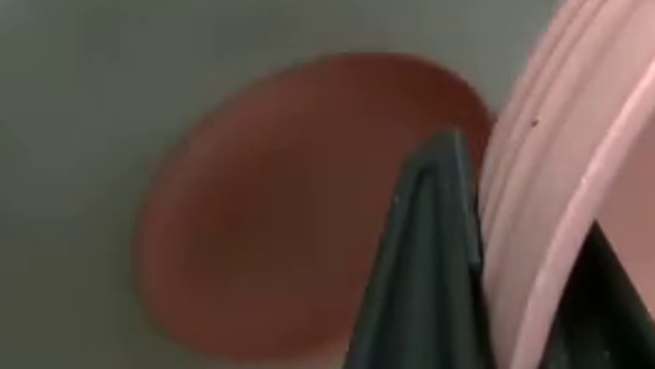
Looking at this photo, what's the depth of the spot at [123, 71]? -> 51.4 centimeters
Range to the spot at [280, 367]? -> 33.3 centimeters
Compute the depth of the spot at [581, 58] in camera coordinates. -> 8.5 centimeters
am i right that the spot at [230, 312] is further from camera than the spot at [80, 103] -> No
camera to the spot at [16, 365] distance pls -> 38.3 centimeters
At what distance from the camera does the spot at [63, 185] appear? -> 45.8 centimeters
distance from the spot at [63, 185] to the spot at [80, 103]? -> 6.8 centimeters
